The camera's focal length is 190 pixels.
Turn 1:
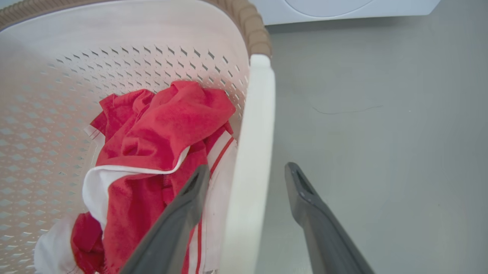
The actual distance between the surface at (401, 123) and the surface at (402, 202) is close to 8.2 centimetres.
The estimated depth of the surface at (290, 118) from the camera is 22.3 centimetres.
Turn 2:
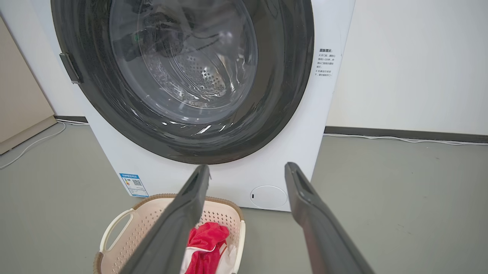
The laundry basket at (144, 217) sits 47.5 centimetres from the camera.
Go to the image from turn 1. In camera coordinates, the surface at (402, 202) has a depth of 18.1 centimetres.
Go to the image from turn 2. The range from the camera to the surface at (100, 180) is 75.2 centimetres.
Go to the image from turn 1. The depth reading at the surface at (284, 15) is 17.2 centimetres.
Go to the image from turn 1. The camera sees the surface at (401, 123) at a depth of 19.5 centimetres.
